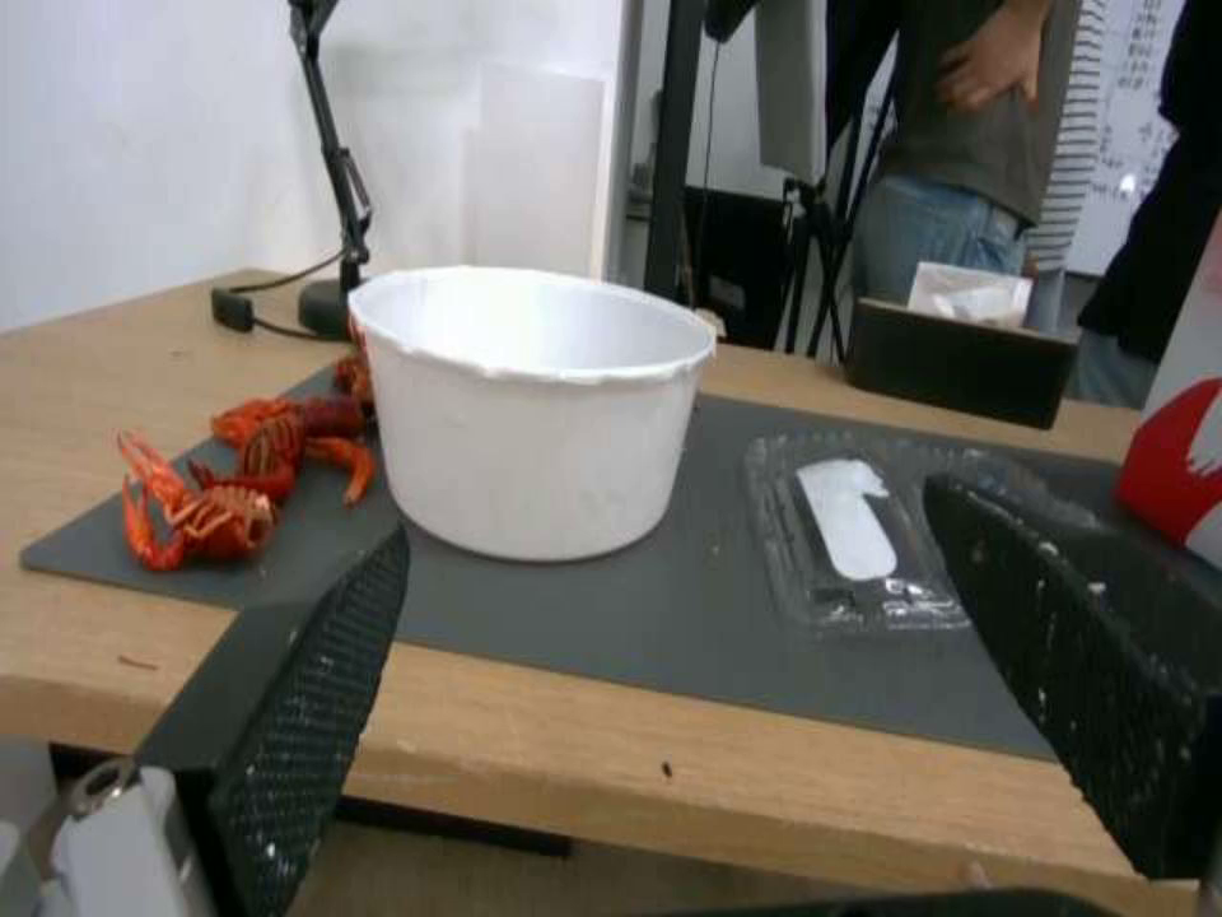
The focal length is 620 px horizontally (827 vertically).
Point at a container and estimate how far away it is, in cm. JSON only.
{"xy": [532, 390], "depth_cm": 29.4}
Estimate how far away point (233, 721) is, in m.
0.07
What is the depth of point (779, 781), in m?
0.24
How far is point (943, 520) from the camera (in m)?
0.11
